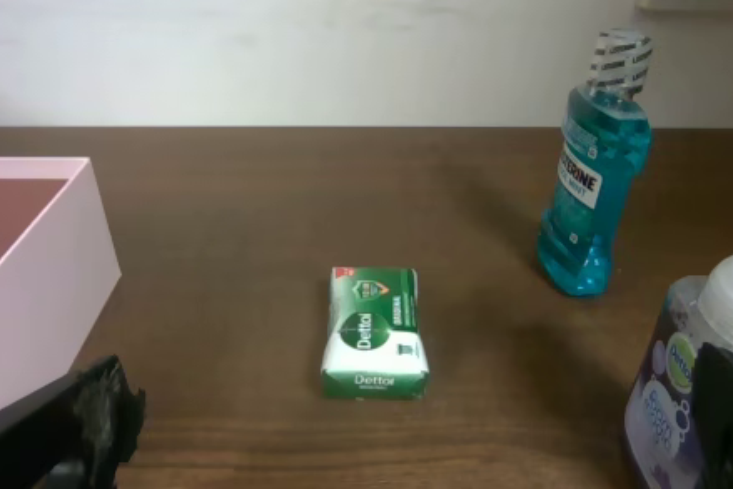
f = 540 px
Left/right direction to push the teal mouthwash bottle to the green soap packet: left.
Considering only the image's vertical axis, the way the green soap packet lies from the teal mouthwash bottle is down.
